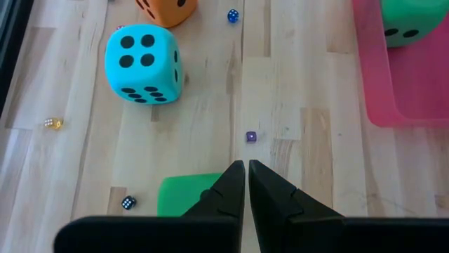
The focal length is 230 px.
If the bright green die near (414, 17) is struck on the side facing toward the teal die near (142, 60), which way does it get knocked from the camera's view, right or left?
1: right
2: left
1
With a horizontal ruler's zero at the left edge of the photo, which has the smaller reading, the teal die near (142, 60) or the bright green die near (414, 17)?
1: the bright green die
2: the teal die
2
